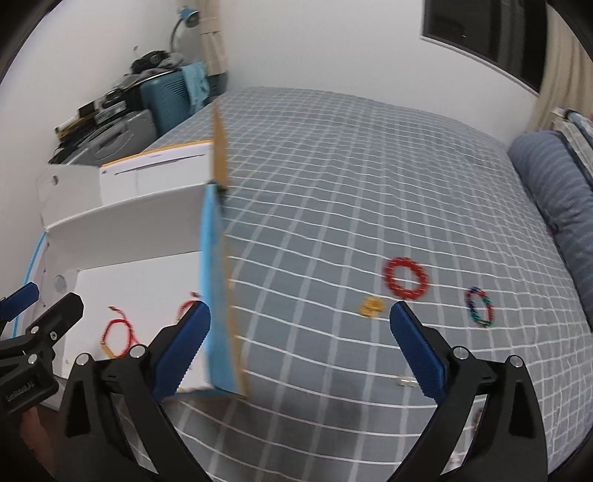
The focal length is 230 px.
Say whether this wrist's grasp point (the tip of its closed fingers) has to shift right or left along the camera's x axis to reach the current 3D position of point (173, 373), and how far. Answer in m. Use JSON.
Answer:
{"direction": "left", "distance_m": 0.050}

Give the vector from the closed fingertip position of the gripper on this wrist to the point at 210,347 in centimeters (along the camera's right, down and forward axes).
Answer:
(-6.4, 3.6, 0.6)

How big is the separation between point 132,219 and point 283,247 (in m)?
0.23

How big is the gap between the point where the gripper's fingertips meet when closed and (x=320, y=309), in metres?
0.16

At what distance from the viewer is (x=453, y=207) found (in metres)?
0.46

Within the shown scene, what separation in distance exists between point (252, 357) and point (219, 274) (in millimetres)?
101

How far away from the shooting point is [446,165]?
1.989 ft

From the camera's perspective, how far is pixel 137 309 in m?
0.25

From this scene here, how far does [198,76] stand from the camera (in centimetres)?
77.7

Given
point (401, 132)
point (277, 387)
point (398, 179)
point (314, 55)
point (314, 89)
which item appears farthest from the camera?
point (314, 89)

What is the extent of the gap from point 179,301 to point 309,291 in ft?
0.58

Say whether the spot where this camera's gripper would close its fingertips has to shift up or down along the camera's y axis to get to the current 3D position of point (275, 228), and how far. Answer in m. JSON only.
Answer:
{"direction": "up", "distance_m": 0.058}

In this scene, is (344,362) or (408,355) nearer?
(408,355)

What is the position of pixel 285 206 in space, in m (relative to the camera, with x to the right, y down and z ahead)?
(-0.032, -0.064, 0.419)

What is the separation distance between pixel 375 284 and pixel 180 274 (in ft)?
0.93

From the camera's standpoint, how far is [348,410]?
0.636 feet

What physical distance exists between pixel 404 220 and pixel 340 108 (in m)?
0.64

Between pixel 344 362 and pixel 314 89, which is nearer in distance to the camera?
pixel 344 362

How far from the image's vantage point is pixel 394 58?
2.332 ft

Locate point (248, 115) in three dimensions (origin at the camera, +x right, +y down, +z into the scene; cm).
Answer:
(-21.7, -50.2, 79.8)

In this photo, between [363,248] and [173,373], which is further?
[363,248]

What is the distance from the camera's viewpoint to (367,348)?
24.0cm

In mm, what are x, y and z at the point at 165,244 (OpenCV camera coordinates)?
(-207, 4, 303)

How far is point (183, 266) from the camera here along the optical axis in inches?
12.21

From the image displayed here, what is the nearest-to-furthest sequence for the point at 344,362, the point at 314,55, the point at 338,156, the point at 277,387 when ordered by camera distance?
the point at 277,387 < the point at 344,362 < the point at 338,156 < the point at 314,55

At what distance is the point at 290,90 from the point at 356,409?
115.1 cm

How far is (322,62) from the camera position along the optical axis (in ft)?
2.69
